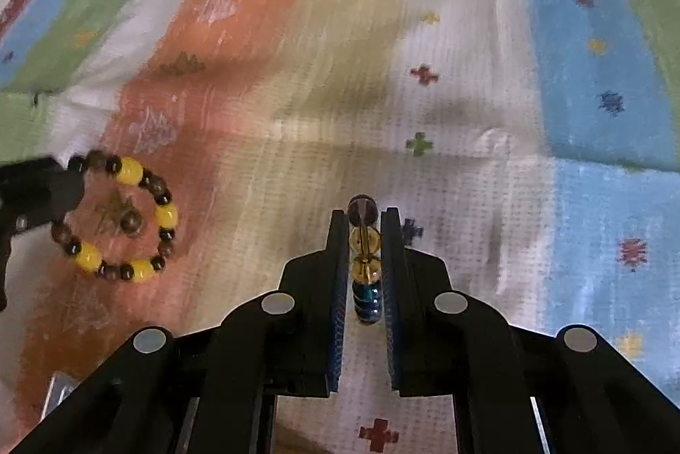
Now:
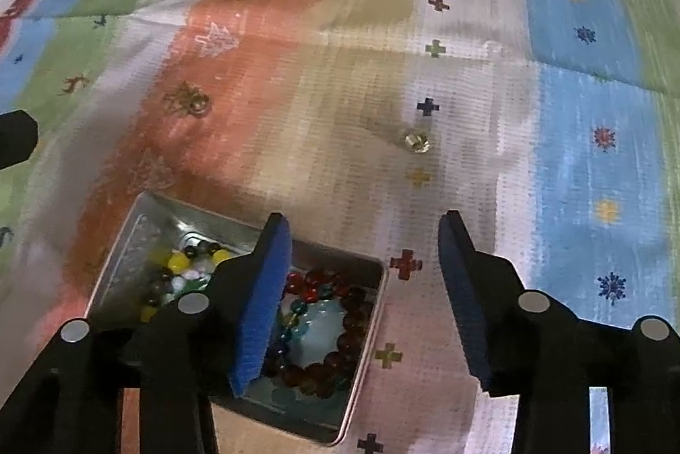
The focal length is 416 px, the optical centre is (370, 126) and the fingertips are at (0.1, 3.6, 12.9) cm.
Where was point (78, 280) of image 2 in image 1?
[28, 419]
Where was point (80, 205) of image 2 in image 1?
[19, 338]
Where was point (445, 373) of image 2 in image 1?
out of view
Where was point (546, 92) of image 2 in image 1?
[563, 201]
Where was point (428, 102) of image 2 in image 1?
[408, 224]
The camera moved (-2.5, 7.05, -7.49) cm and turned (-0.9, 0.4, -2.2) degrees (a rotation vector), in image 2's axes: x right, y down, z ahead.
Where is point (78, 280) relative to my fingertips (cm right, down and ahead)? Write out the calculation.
In image 1: (28, 419)
Lens distortion: too large to triangulate
Depth ≈ 22.0 cm
Right of the camera ≈ -20.2 cm
Down from the camera ≈ 10.6 cm
Offset = (right, down, depth) − fingertips = (-20.2, 10.6, 22.0) − (0.1, 3.6, 12.9) = (-20.3, 7.0, 9.1) cm
Would closing now pinch that exact spot? no
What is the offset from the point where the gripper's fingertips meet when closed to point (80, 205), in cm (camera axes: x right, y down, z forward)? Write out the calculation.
In image 1: (19, 338)
Lens distortion: too large to triangulate
Depth ≈ 25.2 cm
Right of the camera ≈ -21.7 cm
Down from the camera ≈ 5.9 cm
Offset = (right, down, depth) − fingertips = (-21.7, 5.9, 25.2) − (0.1, 3.6, 12.9) = (-21.8, 2.3, 12.3) cm
Would closing now pinch that exact spot? no
